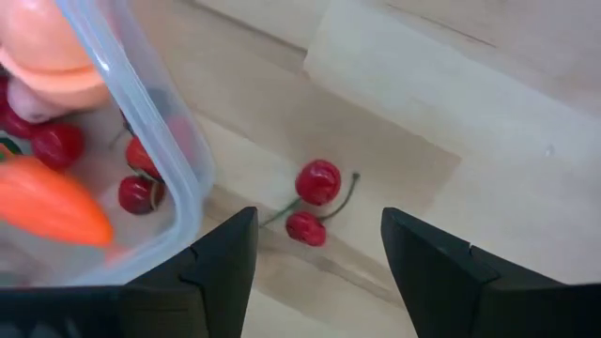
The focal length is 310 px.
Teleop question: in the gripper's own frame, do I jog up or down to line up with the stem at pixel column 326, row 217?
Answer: down
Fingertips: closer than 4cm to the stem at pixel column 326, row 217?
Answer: Nope
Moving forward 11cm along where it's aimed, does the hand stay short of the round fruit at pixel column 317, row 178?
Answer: Nope
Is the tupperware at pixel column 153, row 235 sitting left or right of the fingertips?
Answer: left
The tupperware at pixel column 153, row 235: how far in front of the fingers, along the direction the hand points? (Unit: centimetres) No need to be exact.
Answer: 8
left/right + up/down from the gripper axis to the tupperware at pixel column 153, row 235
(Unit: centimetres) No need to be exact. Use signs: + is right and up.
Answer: (-11, -6)
